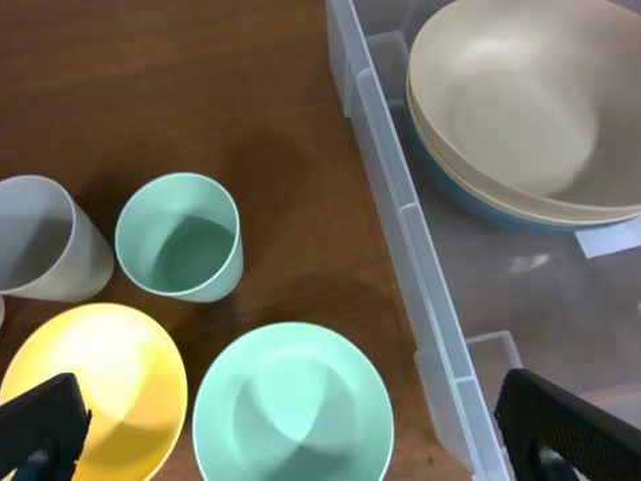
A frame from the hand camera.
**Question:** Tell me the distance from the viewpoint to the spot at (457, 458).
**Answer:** 295mm

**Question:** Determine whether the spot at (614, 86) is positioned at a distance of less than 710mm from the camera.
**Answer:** yep

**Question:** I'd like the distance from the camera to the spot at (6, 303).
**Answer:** 323mm

